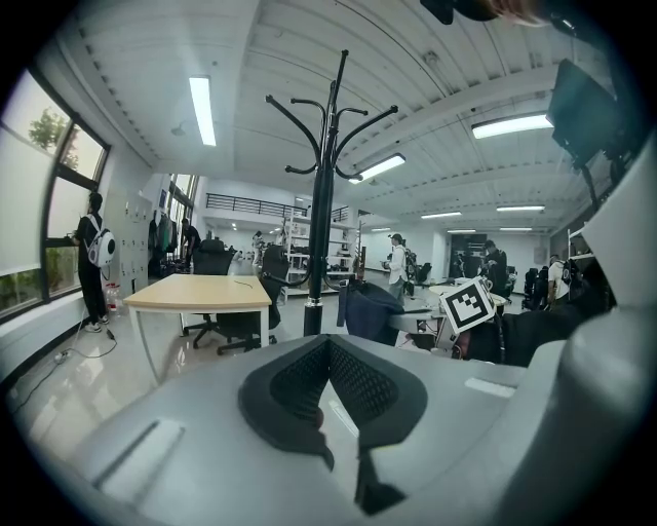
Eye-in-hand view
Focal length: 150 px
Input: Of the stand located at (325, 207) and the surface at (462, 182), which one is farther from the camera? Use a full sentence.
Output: Of the two, the surface at (462, 182) and the stand located at (325, 207), the farther is the surface at (462, 182).
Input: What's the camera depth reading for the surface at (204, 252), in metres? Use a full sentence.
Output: The surface at (204, 252) lies at roughly 1.63 metres from the camera.
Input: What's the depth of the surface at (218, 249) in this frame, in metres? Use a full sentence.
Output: The z-distance from the camera to the surface at (218, 249) is 1.70 metres.
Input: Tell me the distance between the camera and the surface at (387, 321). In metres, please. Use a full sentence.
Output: The depth of the surface at (387, 321) is 0.28 metres.
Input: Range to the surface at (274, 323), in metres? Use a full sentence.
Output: The surface at (274, 323) is at a depth of 1.36 metres.
